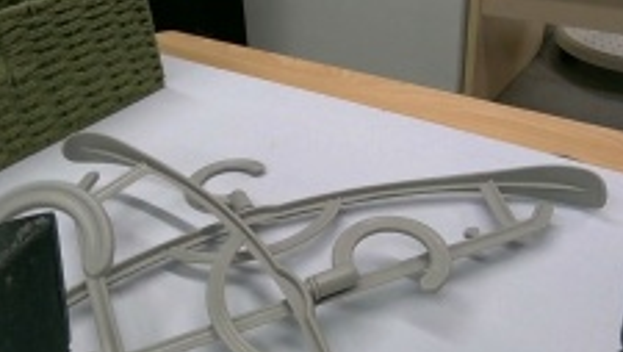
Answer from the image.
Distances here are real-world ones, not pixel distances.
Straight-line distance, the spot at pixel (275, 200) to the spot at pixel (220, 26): 1.345 m.
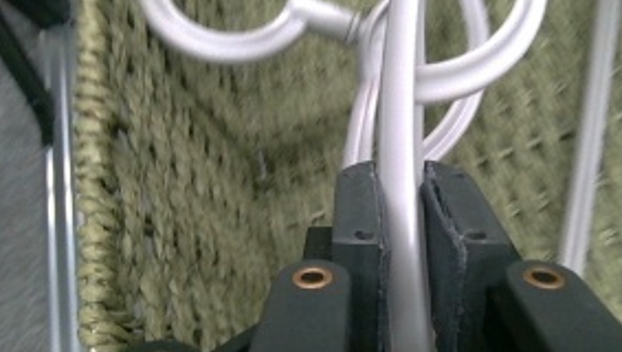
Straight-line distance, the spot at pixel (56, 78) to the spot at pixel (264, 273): 1.146 m.
